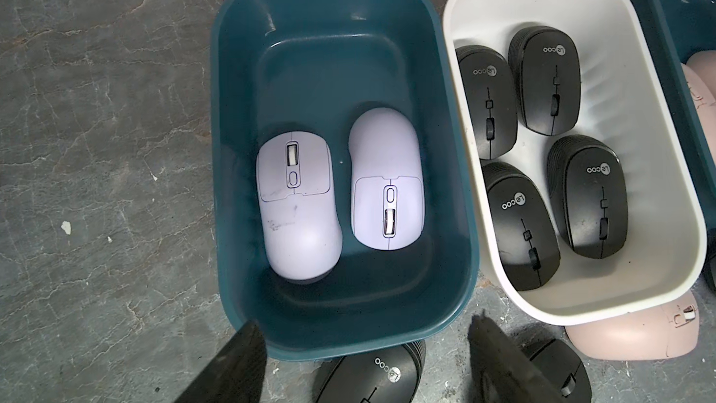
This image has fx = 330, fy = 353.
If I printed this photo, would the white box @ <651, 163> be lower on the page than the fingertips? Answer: no
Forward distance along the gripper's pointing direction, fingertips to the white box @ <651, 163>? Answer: about 16.7 cm
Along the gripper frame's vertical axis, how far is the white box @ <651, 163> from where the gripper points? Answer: down: 3.2 cm
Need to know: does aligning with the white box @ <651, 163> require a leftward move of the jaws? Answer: no
